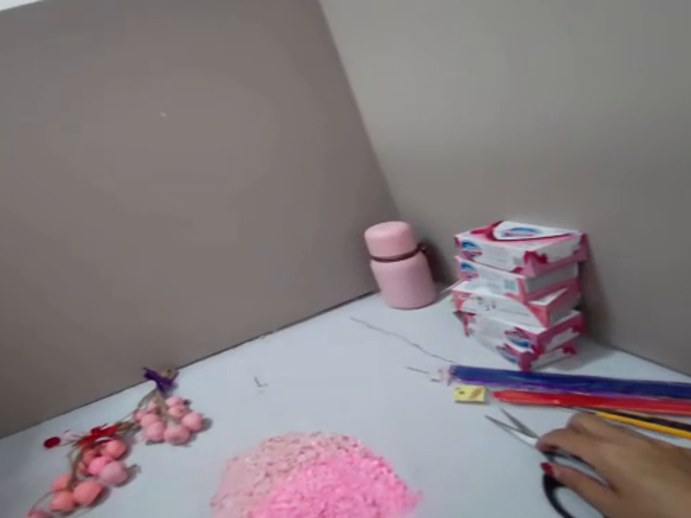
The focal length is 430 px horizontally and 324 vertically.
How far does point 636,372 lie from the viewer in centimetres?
46.2

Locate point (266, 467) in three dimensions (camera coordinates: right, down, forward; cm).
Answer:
(-7.3, 25.9, 38.8)

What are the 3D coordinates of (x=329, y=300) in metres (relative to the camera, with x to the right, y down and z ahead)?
(-0.030, 0.093, 0.726)

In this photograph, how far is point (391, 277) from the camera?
2.125 ft

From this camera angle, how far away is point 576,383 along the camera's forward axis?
46.0 centimetres

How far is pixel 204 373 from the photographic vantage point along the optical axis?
1.983 feet

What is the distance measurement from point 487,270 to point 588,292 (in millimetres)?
96

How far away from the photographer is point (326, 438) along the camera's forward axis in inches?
16.84

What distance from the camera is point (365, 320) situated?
0.662 metres

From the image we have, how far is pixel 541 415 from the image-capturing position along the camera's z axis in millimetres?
425

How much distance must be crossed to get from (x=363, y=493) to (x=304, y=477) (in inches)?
2.03

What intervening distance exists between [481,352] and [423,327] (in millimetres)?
99

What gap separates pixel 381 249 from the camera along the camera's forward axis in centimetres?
63.4

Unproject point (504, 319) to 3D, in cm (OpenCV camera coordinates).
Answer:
(16.0, 8.4, 47.9)

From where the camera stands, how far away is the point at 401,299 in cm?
66.1
